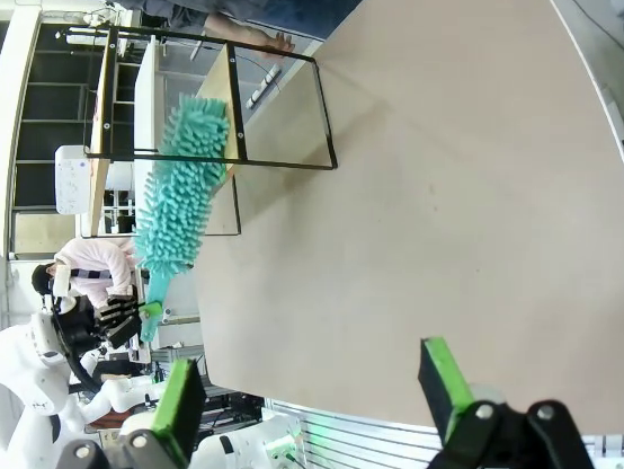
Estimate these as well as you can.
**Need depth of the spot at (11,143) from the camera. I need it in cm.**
The camera is 507.5 centimetres from the spot at (11,143).

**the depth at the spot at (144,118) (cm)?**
I'd say 210.7 centimetres.

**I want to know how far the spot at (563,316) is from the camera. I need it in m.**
I'd estimate 0.320 metres.

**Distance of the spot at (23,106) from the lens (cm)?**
I'd estimate 538.7 centimetres.

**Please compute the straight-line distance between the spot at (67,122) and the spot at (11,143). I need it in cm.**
I get 107.9 centimetres.

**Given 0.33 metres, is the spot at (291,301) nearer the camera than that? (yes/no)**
No.

